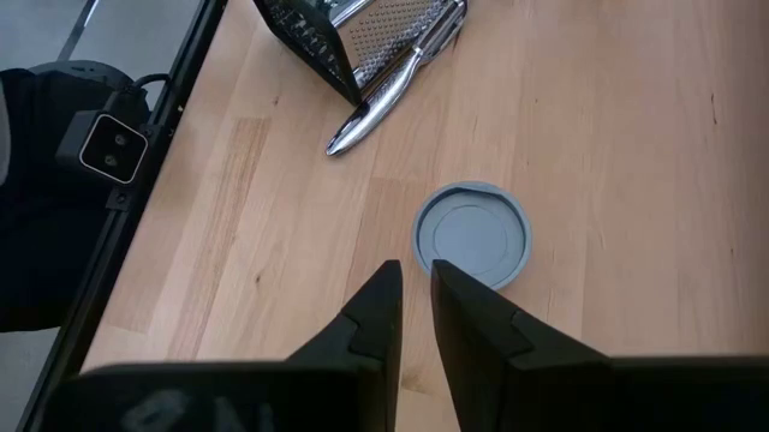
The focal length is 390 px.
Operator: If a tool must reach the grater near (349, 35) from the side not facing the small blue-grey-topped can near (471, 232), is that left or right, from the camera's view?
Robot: Left
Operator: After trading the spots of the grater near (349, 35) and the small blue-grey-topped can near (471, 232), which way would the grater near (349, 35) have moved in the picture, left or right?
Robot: Right
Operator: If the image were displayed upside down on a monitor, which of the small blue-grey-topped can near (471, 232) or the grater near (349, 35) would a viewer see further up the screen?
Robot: The small blue-grey-topped can
